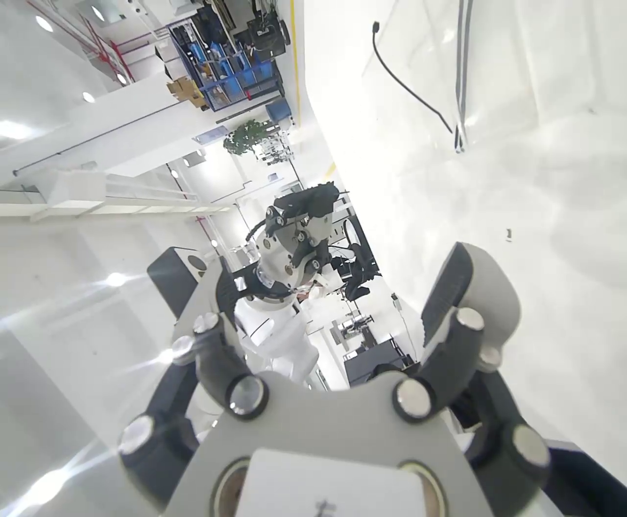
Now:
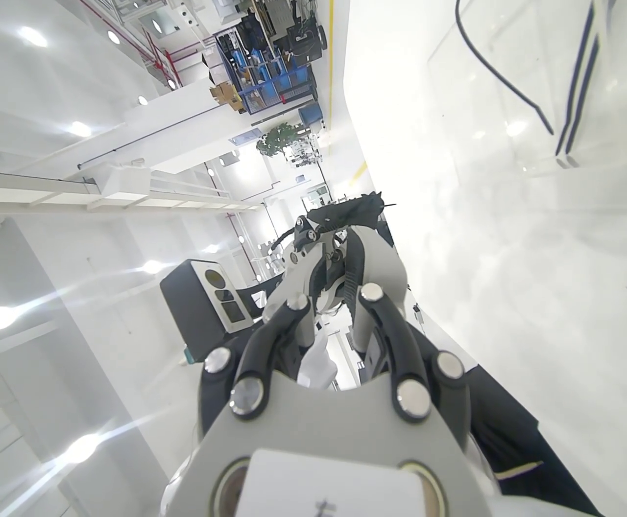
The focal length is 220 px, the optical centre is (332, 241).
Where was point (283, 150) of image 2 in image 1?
[252, 148]
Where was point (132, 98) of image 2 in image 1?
[75, 94]
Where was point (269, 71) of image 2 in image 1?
[231, 66]
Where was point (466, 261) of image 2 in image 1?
[416, 239]
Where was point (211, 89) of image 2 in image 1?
[169, 84]
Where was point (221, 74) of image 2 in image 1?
[178, 69]
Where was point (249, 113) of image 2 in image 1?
[212, 110]
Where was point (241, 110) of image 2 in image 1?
[203, 107]
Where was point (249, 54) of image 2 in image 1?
[208, 47]
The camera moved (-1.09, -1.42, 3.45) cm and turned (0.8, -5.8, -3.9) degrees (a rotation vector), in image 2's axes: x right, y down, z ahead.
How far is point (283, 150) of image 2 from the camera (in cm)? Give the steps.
Match in image 1: (252, 148)
Lens distortion: small
Without the rotation = (252, 148) rotated by (-0.8, 5.8, 3.9) degrees = (283, 150)
Parallax in x = 283 − 283 = 0 px, too small to triangulate
Estimated depth ≈ 570.9 cm
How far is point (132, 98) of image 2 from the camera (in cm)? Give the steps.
Match in image 1: (75, 94)
Lens distortion: small
Without the rotation = (75, 94) rotated by (-0.8, 5.8, 3.9) degrees = (133, 98)
Parallax in x = 133 − 132 = 1 px, too small to triangulate
Estimated depth ≈ 439.3 cm
